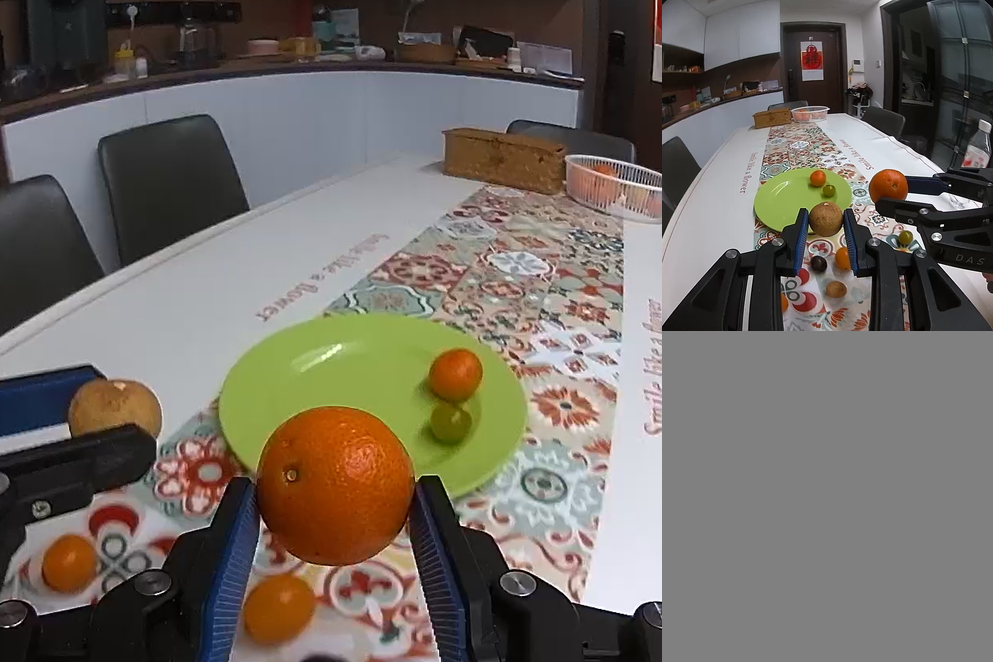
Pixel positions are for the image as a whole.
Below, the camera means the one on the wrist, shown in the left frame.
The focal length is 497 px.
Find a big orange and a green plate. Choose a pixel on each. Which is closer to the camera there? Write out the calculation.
Big orange: pixel (337, 485), depth ≈ 10.7 cm
Green plate: pixel (311, 381), depth ≈ 38.9 cm
Compare the depths: 10.7 < 38.9
Answer: big orange
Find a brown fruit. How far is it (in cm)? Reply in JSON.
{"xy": [115, 409], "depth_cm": 13.4}
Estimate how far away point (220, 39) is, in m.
1.514
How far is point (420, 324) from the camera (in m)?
0.432
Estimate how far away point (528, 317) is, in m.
0.482
